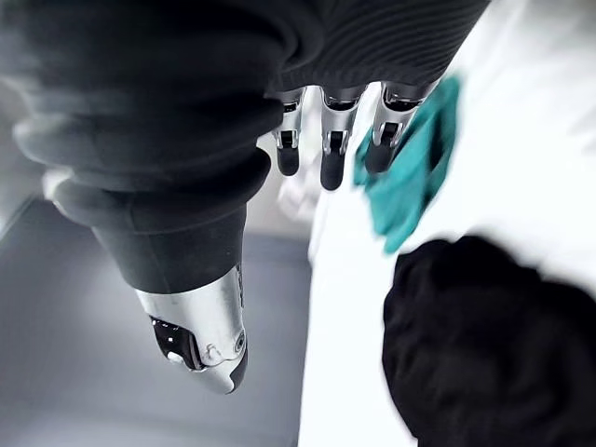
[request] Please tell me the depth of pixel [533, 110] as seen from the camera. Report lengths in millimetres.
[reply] The z-distance from the camera to pixel [533, 110] is 206mm.
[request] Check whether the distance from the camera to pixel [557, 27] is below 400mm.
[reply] yes
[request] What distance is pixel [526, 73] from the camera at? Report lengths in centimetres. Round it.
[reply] Seen from the camera, pixel [526, 73] lies at a depth of 21cm.
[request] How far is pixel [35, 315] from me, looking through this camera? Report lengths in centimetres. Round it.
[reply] Pixel [35, 315] appears at a camera distance of 110cm.
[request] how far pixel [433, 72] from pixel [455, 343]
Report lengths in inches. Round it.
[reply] A string stretched from pixel [433, 72] to pixel [455, 343] would measure 6in.
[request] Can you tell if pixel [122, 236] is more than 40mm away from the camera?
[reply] yes
